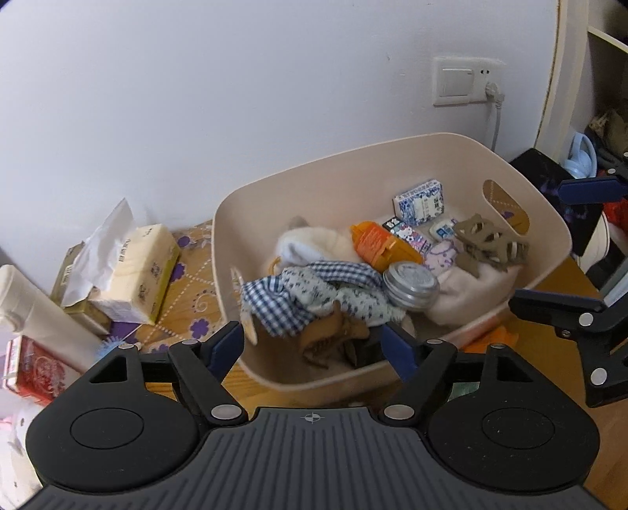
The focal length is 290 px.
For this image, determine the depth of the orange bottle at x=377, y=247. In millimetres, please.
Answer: Around 280 millimetres
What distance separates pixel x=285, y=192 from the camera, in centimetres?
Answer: Around 30.6 centimetres
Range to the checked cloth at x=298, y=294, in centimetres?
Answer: Around 21.5 centimetres
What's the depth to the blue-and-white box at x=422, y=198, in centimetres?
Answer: Around 34.2 centimetres
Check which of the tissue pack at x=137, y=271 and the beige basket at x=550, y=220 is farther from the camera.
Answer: The tissue pack
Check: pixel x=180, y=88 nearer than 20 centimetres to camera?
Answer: No
